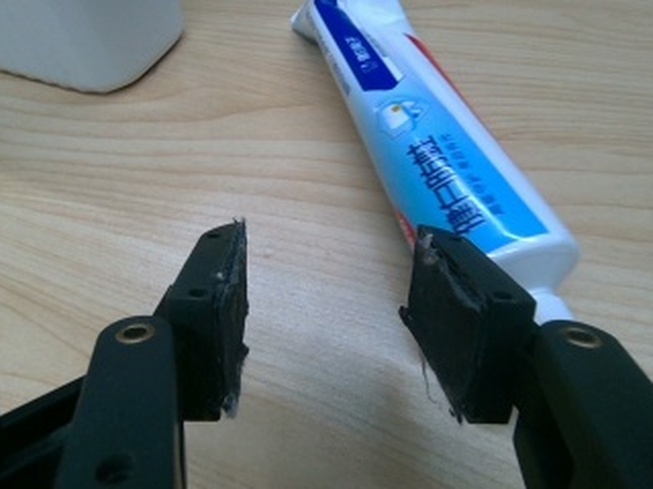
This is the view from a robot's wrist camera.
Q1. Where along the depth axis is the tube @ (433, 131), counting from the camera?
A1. 12.7 cm.

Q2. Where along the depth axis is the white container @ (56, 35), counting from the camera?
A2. 17.3 cm.

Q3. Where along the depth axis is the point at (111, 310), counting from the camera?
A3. 13.8 cm.

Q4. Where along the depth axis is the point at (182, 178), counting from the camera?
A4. 16.9 cm.

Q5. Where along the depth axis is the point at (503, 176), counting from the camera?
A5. 11.8 cm.

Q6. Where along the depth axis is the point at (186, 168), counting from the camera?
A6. 17.2 cm.

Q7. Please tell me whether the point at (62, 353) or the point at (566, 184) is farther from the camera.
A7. The point at (566, 184).

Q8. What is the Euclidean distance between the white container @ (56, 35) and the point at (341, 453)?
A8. 19.0 cm.

